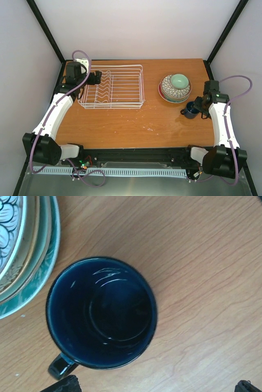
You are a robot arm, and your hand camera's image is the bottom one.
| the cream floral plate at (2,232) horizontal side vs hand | left |
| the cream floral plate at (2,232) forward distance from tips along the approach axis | 13.6 cm |
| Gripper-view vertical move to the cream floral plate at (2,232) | up |
